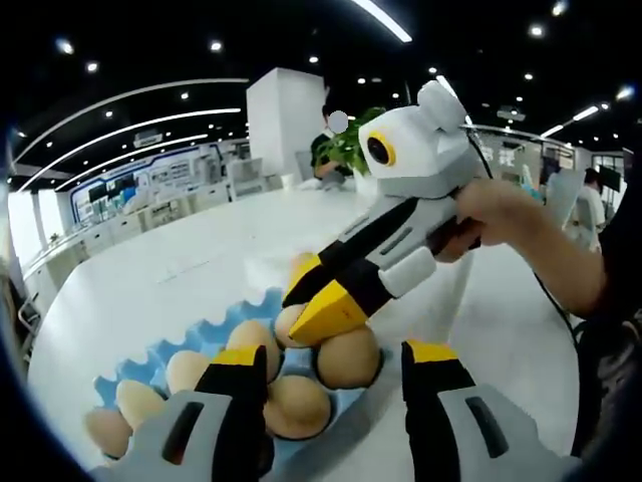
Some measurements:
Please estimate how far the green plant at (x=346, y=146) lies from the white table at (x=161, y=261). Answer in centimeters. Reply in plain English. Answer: The direct distance between the green plant at (x=346, y=146) and the white table at (x=161, y=261) works out to 67.8 centimeters.
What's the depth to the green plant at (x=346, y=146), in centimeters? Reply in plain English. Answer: The green plant at (x=346, y=146) is at a depth of 70.4 centimeters.
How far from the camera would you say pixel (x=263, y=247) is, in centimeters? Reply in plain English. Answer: The depth of pixel (x=263, y=247) is 39.9 centimeters.
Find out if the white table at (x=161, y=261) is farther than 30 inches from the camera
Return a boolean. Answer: False
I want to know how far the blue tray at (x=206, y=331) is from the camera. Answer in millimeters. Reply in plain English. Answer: The blue tray at (x=206, y=331) sits 156 millimeters from the camera.
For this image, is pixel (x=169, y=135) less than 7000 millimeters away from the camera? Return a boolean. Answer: True
